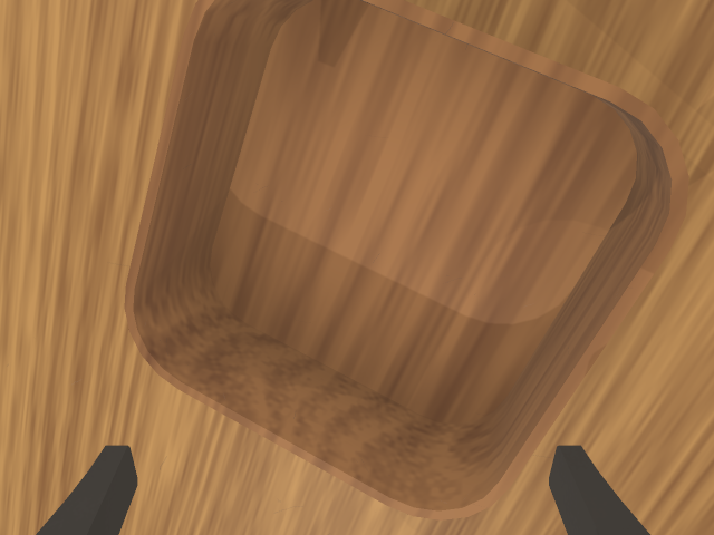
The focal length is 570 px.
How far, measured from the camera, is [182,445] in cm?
23.3

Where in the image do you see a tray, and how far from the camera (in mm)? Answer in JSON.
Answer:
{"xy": [393, 239], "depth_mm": 176}

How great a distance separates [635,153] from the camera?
14.9 cm

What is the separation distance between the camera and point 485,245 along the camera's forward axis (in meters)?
0.168

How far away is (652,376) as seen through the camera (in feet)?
0.555

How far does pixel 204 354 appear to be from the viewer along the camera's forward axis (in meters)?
0.177

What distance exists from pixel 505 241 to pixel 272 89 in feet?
0.273

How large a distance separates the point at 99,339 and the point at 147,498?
0.252 feet

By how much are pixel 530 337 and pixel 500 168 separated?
0.052 meters

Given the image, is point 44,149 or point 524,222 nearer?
point 524,222

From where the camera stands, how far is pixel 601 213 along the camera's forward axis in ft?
0.513

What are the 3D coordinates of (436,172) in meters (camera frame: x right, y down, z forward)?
(0.023, -0.028, 0.166)

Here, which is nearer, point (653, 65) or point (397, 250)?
point (653, 65)

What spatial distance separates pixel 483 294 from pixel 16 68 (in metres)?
0.180

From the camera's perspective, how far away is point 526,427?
0.143 meters

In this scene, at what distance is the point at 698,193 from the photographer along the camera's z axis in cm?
15.1

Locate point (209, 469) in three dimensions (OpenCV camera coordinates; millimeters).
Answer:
(-61, 83, 233)
